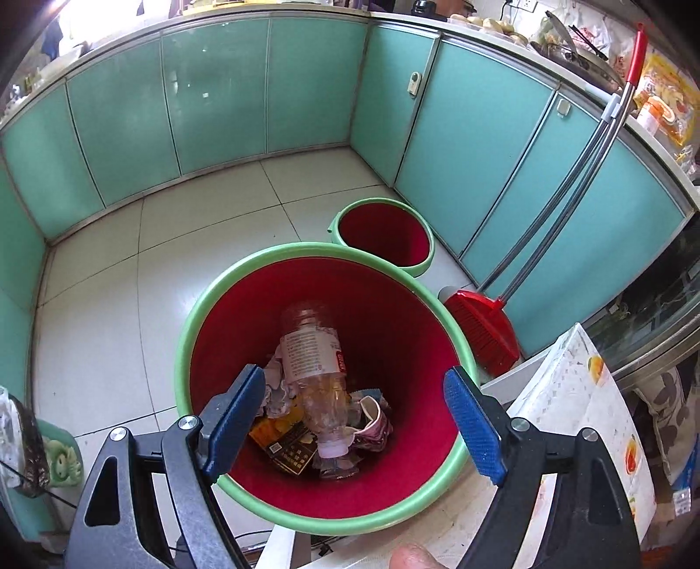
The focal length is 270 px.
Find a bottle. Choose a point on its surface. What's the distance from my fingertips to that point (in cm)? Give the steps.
Where the fingertips would meet: pixel (352, 369), depth ~ 12.9 cm
Bottle: pixel (312, 356), depth ~ 27.7 cm
Ahead = object depth - fingertip depth = 27.7 - 12.9 = 14.8 cm
Right of the fingertips ~ -4.1 cm
Down from the fingertips ~ 2.8 cm
Total distance = sqrt(ahead**2 + right**2 + down**2) = sqrt(14.8**2 + (-4.1)**2 + 2.8**2) = 15.6 cm
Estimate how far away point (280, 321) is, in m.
0.298
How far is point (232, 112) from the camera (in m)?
0.833
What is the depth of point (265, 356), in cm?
32.2
